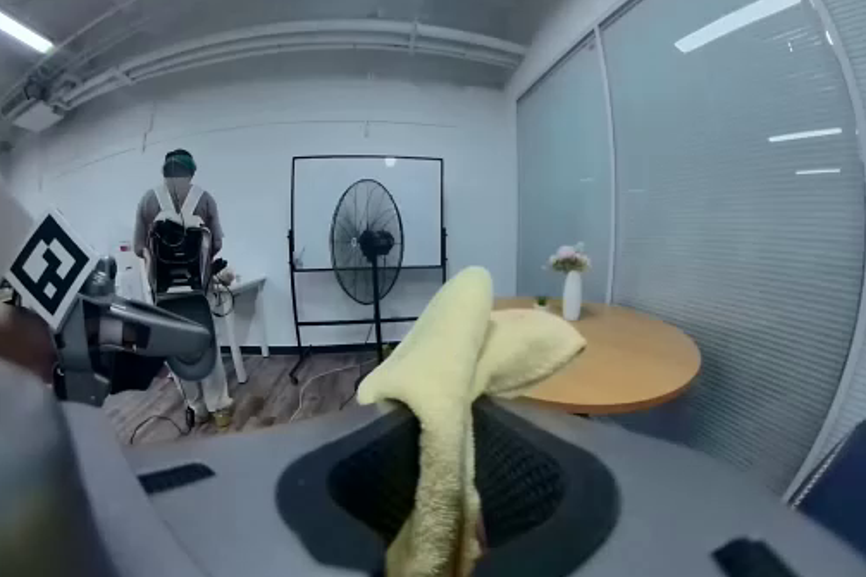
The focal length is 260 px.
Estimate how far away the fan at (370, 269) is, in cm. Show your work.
Actual size ~ 42.8 cm
Edges: (334, 269), (400, 269)
Size in the image = 400 - 334 = 66 px
Depth = focal length * actual size / size in the image = 260 * 42.8 / 66 = 168.6 cm
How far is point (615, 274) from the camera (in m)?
1.270
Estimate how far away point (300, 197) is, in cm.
180.8
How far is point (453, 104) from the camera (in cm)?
233.1
